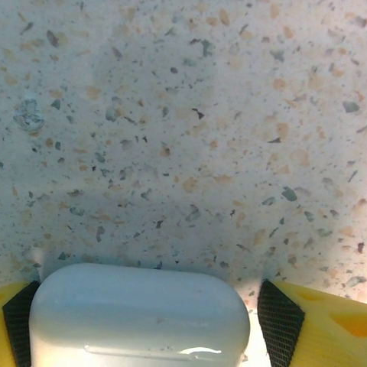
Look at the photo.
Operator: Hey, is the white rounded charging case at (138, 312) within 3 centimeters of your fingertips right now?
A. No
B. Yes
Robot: B. Yes
